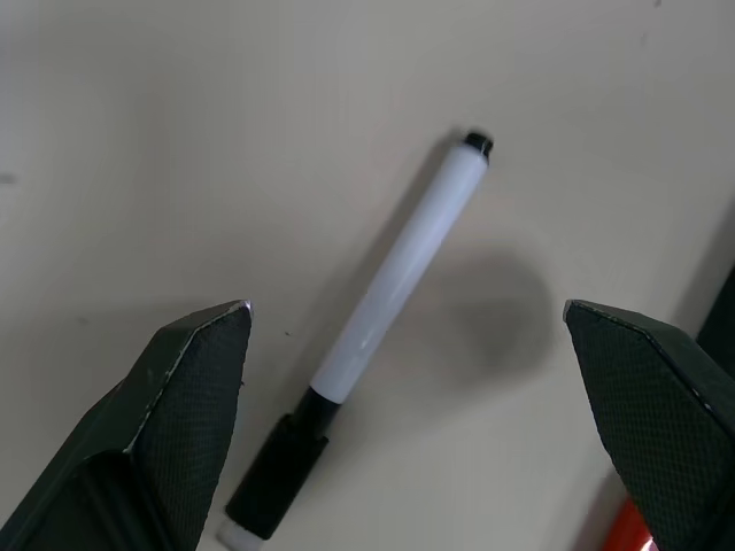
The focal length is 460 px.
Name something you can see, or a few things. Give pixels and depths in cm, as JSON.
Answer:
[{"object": "white marker", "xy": [391, 309], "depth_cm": 10.6}]

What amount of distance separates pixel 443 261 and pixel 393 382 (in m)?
0.032

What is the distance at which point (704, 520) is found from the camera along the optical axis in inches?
2.40

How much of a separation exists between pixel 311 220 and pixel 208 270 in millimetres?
28

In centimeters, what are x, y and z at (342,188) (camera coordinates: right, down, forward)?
(-0.6, -2.2, 11.3)

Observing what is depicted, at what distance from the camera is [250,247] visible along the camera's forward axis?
0.363 ft

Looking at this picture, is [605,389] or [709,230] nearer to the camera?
[605,389]

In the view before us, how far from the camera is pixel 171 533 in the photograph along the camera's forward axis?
63mm

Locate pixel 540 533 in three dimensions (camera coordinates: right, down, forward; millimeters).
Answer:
(41, 60, 106)

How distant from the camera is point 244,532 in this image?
105mm

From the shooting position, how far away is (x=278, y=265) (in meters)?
0.111

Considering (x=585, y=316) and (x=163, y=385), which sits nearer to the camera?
(x=163, y=385)

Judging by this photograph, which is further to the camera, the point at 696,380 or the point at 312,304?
the point at 312,304

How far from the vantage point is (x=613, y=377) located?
8.2 centimetres

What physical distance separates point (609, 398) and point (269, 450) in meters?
0.074

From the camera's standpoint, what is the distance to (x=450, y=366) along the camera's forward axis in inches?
4.34

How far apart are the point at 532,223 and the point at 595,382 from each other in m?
0.041

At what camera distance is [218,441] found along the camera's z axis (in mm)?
80
